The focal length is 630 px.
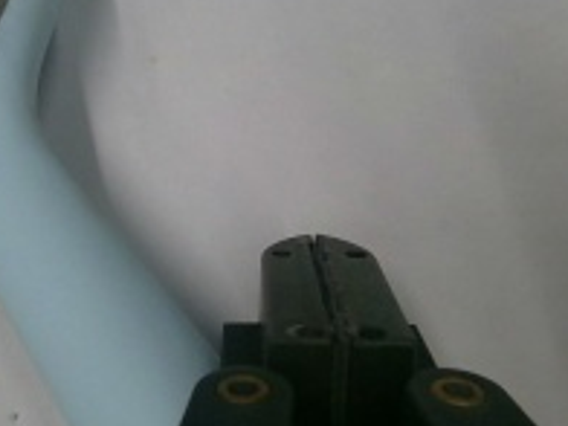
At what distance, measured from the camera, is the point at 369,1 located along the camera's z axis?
0.130 meters

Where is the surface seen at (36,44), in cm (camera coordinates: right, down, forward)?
(-4.5, -3.0, 11.3)

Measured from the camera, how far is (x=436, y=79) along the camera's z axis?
12.7cm

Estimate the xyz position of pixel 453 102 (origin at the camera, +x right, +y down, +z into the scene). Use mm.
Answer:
(33, -21, 126)

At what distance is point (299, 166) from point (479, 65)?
0.042 m

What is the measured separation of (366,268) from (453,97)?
5.1 cm

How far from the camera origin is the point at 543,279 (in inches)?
4.70

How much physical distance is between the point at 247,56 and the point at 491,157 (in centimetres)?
5.1

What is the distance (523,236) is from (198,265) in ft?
0.201

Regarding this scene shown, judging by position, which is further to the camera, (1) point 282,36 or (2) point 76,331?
(1) point 282,36

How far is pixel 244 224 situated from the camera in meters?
0.118

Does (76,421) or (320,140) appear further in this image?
(320,140)

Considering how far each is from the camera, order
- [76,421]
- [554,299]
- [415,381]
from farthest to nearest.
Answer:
1. [554,299]
2. [76,421]
3. [415,381]

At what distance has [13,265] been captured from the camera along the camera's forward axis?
103 mm

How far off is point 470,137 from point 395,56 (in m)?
0.022

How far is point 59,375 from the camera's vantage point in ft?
0.334

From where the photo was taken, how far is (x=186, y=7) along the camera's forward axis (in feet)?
0.416

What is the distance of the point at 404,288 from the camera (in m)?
0.117

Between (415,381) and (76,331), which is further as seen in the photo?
(76,331)

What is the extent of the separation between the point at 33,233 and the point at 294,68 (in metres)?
0.059

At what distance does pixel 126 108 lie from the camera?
0.397 ft

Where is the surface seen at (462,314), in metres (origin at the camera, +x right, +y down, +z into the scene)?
(0.033, 0.019, 0.117)

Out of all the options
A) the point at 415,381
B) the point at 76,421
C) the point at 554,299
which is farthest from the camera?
the point at 554,299
